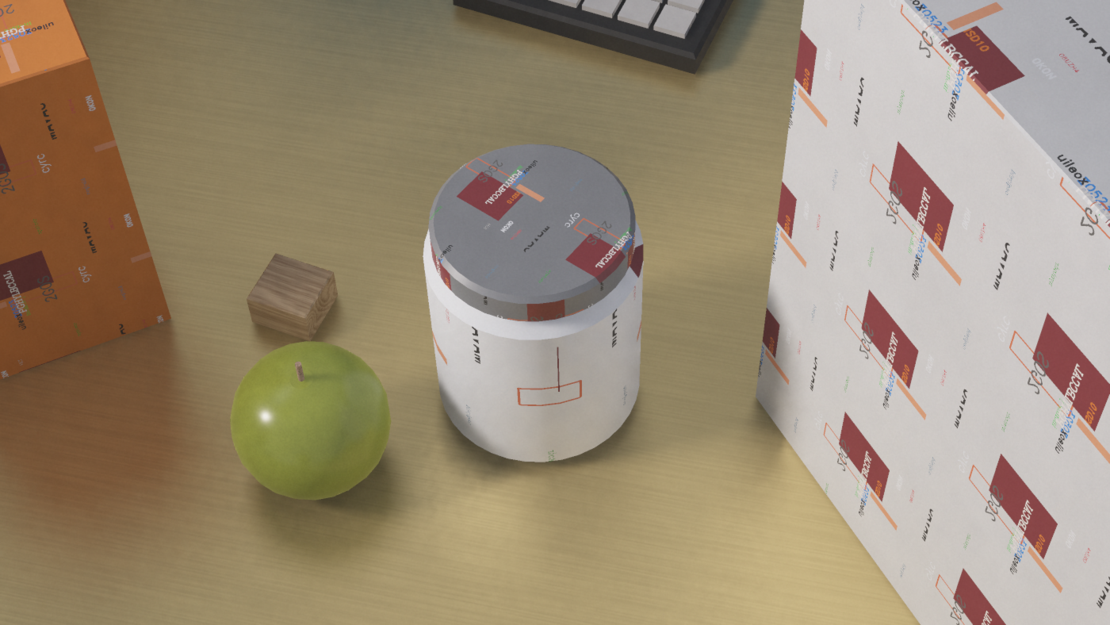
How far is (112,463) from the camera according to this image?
76.6 centimetres

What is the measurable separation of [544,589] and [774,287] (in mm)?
151

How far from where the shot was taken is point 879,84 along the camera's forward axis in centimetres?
57.1

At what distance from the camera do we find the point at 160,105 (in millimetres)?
889

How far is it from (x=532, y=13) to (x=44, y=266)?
0.282 m

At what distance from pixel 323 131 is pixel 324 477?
0.721 feet

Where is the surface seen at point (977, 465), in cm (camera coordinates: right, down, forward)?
(14.2, 5.2, 61.4)

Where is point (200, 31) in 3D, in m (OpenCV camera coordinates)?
(-0.178, -0.141, 0.919)

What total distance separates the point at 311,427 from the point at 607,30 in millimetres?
286

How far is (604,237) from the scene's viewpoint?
0.690 m

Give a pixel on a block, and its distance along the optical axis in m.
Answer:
(292, 297), 0.794 m

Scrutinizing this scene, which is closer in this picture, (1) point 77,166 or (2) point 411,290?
(1) point 77,166

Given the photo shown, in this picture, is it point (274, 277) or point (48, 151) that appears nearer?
point (48, 151)

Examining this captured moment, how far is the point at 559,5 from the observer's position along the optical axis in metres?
0.905

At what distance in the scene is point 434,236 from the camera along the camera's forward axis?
692mm

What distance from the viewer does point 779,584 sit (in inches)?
28.60

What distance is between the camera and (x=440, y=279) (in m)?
0.700
